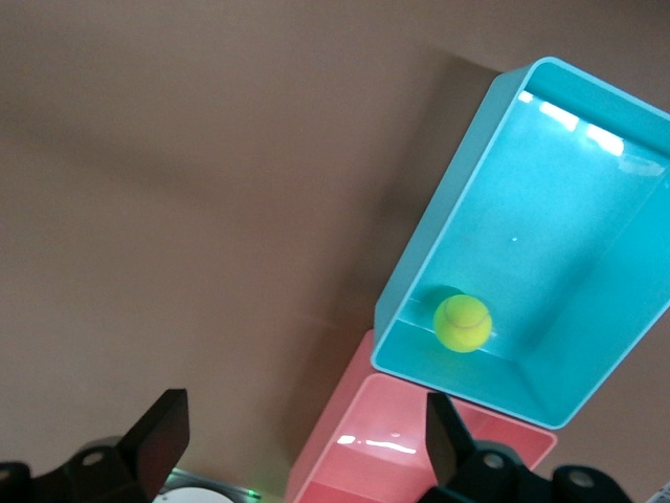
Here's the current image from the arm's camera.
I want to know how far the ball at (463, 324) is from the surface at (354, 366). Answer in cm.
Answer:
around 14.6 cm
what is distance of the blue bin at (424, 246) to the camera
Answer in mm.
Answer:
around 390 mm
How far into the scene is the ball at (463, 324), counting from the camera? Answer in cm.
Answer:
around 45.2 cm
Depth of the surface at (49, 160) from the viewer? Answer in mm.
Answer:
around 439 mm
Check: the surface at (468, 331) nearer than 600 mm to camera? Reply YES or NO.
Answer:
YES
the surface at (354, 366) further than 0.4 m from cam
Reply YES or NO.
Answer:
YES
